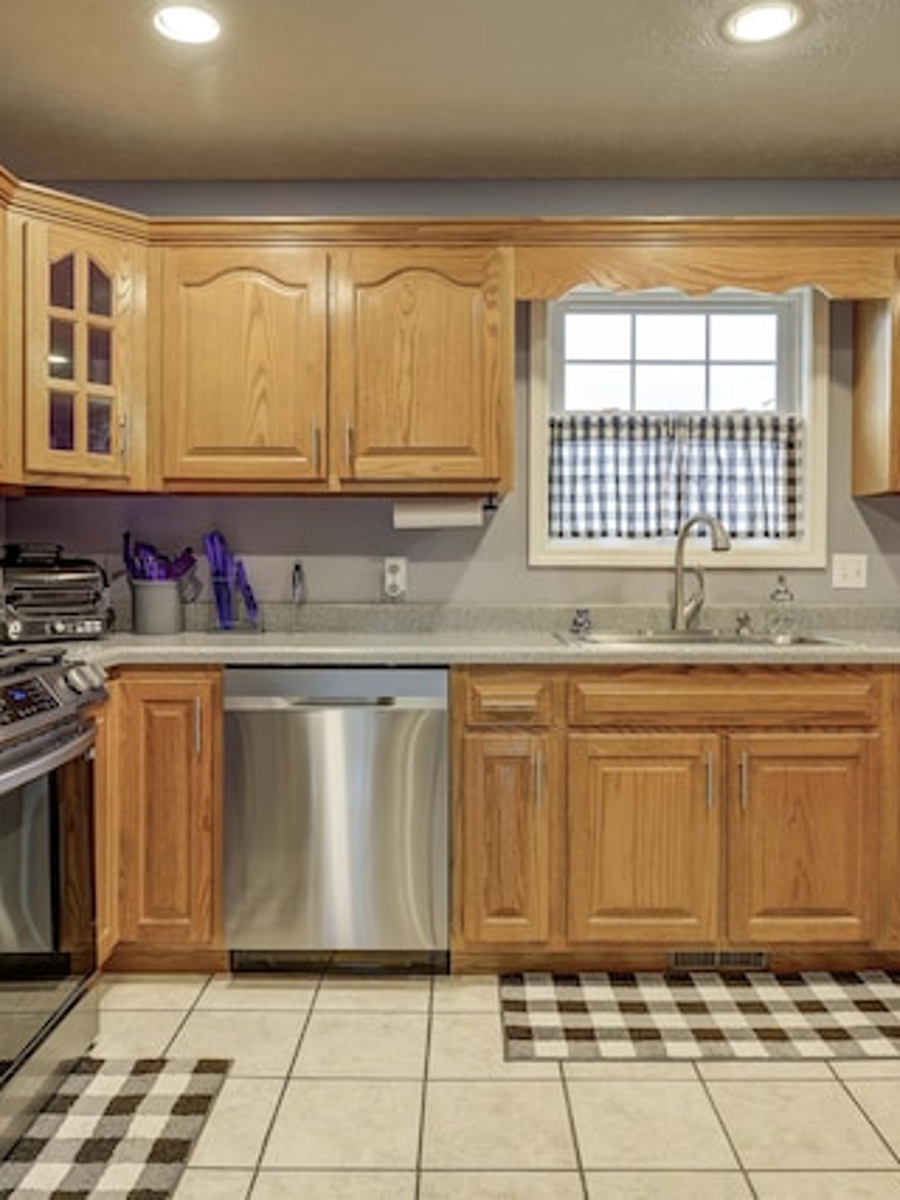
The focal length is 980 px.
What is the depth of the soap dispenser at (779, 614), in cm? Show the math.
Opposite edges: (779, 575), (781, 645)
Actual span ≈ 23.1 cm
Span in pixels = √((781 - 779)² + (645 - 575)²) = 70 px
Distance from the camera = focal length × actual span / span in pixels = 980 × 23.1 / 70 = 323.4 cm
